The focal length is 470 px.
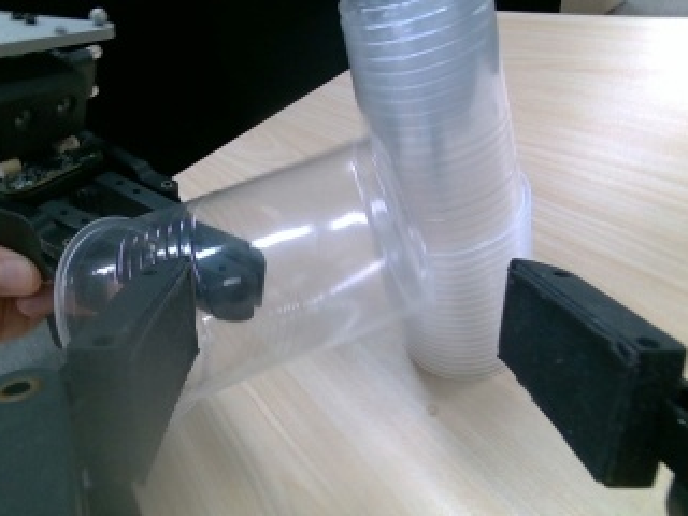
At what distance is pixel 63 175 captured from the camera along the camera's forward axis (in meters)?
0.187

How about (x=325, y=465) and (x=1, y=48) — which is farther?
(x=325, y=465)

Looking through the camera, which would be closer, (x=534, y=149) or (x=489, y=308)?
(x=489, y=308)

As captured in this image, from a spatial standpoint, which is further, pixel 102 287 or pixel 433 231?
pixel 433 231

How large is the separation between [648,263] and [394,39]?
0.210 metres

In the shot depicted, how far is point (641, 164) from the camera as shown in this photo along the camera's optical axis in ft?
1.094

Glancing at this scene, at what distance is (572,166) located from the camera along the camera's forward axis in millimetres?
350

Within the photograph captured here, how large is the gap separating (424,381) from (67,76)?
225mm

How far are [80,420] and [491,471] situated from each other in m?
0.199

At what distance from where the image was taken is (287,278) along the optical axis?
0.153 meters

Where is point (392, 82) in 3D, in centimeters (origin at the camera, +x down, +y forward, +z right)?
(-6.0, 16.2, 1.6)

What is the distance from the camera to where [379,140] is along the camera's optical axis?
0.592ft

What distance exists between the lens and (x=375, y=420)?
9.79 inches

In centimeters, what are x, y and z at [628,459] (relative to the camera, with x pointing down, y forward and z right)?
(3.1, 7.6, 4.4)

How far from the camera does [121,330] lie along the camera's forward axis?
68 mm

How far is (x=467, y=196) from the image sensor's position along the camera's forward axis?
7.23 inches

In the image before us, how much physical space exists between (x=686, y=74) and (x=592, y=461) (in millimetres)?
428
